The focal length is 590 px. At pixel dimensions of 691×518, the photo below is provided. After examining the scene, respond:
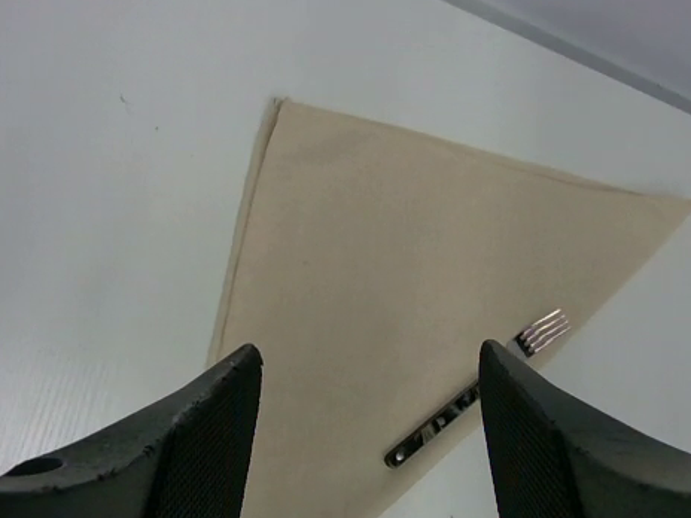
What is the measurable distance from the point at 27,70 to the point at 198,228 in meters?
0.176

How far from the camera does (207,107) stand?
49.7 cm

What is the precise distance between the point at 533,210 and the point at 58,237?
1.387 feet

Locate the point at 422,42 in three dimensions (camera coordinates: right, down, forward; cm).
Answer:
(7.7, -21.5, 58.2)

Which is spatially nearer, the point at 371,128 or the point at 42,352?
the point at 42,352

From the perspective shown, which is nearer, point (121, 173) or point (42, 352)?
point (42, 352)

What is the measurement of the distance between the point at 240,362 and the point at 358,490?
0.373 metres

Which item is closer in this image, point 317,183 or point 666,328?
point 317,183

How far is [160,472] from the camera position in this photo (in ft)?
0.259

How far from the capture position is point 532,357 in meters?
0.535

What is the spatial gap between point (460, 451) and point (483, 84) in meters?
0.361

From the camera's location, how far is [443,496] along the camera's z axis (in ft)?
1.577

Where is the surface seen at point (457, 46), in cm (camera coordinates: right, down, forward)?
(11.5, -21.6, 59.4)

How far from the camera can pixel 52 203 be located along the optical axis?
1.452 ft

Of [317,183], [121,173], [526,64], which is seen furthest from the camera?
[526,64]

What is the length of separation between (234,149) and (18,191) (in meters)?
0.164

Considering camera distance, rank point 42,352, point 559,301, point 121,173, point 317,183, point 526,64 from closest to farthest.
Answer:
point 42,352
point 121,173
point 317,183
point 559,301
point 526,64

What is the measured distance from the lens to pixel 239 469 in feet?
0.403

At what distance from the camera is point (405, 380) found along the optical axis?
493 mm

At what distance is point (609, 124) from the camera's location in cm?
63.4

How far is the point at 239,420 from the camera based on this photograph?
0.122 metres

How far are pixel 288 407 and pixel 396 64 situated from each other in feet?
1.103

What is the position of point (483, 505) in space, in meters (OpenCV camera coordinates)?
(0.118, 0.212, 0.490)
